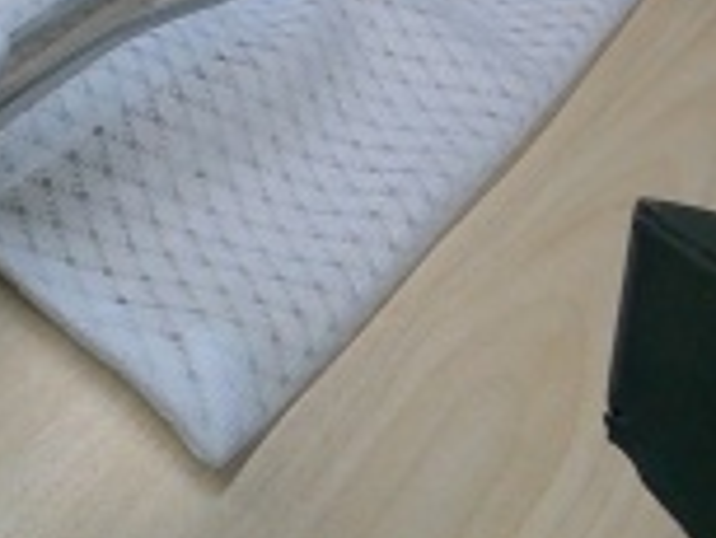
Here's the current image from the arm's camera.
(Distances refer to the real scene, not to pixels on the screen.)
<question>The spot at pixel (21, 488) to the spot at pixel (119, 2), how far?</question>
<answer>Roughly 4.5 inches.</answer>
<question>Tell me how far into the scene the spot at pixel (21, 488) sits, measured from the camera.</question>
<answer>Roughly 6.5 inches.</answer>
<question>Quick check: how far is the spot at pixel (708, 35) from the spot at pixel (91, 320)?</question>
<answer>Roughly 6.6 inches.</answer>
